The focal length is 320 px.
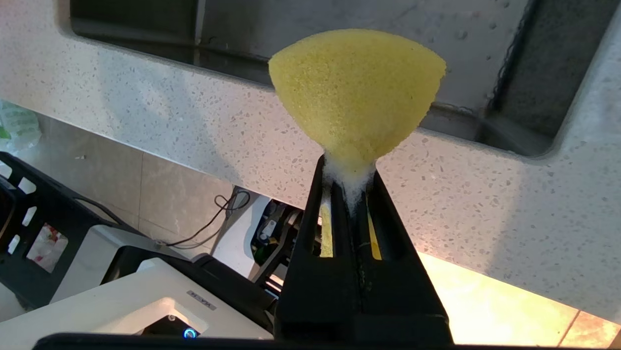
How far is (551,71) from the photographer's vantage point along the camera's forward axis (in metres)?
0.282

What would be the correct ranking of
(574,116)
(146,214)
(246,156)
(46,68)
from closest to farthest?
(574,116) < (246,156) < (46,68) < (146,214)

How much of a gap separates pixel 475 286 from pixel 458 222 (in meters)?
1.053

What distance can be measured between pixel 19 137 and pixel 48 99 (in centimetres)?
175.2

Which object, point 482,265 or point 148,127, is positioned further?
point 148,127

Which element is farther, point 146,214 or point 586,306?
point 146,214

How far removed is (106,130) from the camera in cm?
36.6

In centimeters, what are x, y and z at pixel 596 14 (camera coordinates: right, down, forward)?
(21.7, -12.2, 23.6)

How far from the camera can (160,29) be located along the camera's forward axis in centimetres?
47.8

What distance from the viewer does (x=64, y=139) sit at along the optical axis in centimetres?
171.4

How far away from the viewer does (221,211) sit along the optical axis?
111.8 cm

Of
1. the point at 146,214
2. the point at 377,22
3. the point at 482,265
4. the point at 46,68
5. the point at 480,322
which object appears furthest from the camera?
the point at 146,214

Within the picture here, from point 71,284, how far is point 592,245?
58.4cm

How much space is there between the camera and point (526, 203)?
0.247 m

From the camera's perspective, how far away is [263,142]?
1.004ft

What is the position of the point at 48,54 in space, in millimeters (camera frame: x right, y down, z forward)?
(-306, -141, 371)

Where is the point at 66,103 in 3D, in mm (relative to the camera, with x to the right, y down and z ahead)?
(-290, -85, 379)

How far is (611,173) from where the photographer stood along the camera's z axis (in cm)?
22.3

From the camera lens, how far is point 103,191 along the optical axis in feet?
5.520

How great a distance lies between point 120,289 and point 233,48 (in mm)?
396

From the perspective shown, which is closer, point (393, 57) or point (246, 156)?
point (393, 57)

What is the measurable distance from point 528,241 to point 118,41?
1.664 feet

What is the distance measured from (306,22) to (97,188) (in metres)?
1.673
